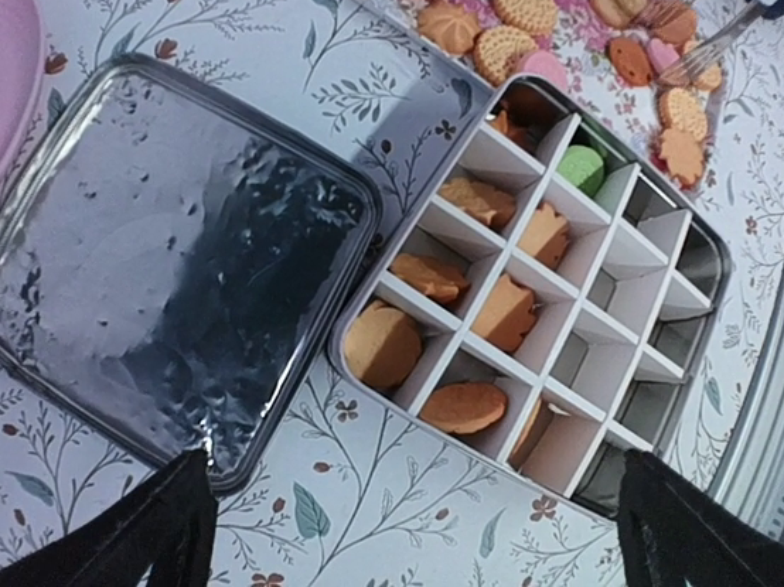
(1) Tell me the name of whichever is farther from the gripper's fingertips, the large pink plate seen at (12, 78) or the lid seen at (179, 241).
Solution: The large pink plate.
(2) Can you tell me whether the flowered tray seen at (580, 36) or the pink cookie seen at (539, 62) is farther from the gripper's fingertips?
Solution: The flowered tray.
